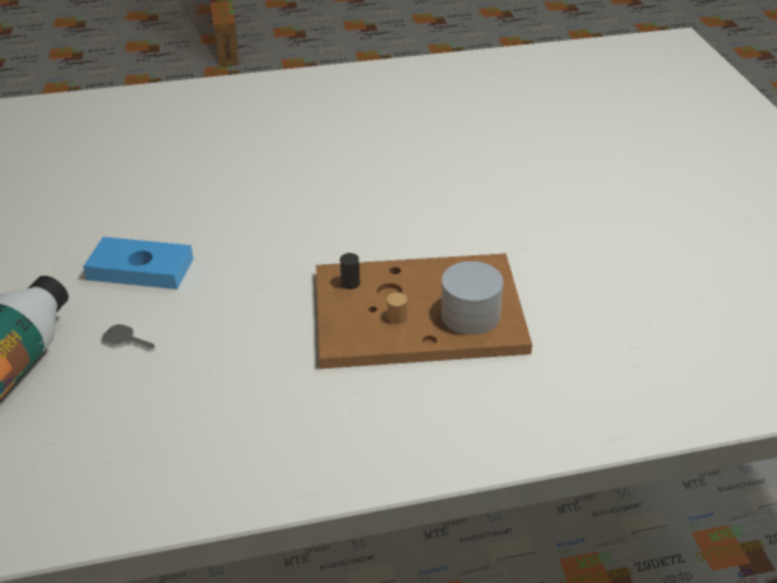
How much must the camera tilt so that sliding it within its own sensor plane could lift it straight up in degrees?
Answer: approx. 41 deg
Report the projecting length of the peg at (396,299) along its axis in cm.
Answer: approx. 2.0 cm
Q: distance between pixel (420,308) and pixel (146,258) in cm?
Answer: approx. 25.3 cm
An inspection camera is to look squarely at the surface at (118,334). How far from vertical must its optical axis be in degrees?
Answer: approx. 1 deg
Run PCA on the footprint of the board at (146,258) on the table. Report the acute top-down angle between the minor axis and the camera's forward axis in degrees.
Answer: approx. 10 deg
